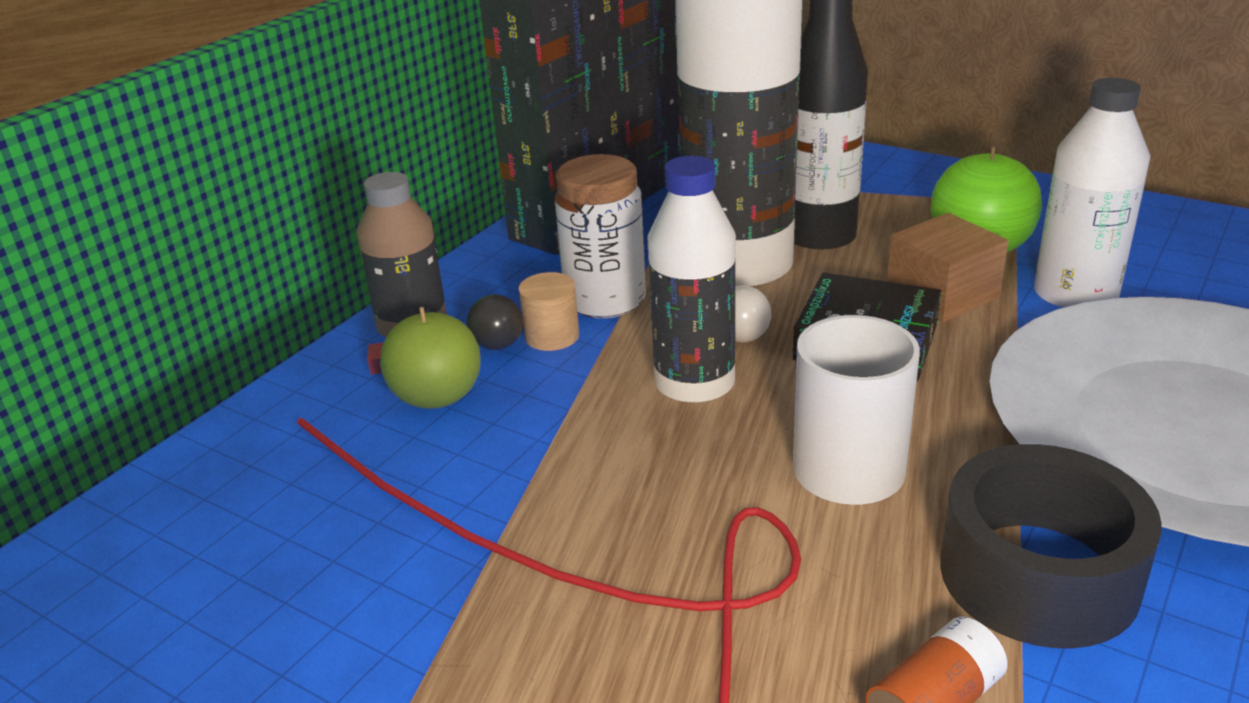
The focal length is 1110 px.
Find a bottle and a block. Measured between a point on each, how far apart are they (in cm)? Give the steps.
Bottle: at (398, 253), depth ≈ 77.3 cm
Block: at (949, 262), depth ≈ 76.7 cm
Offset across the image ≈ 38.4 cm
Depth offset = 77.3 − 76.7 = 0.6 cm
Distance = √(offset across the image² + depth offset²) = √(38.4² + 0.6²) = 38.4 cm
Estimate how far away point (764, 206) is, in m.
0.815
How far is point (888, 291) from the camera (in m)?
0.776
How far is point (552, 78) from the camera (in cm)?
83.9
